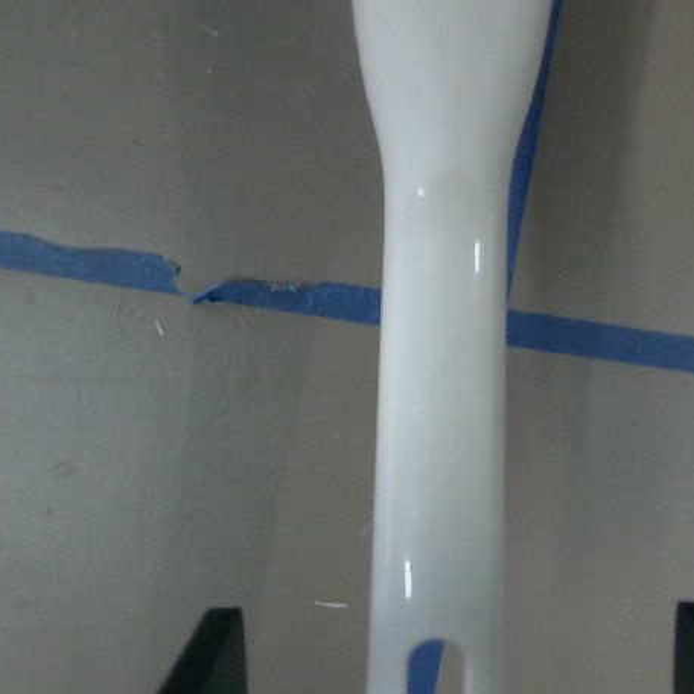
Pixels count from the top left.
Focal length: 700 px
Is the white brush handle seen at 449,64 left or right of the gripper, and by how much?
4 mm left
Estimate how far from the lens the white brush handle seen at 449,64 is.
124 mm
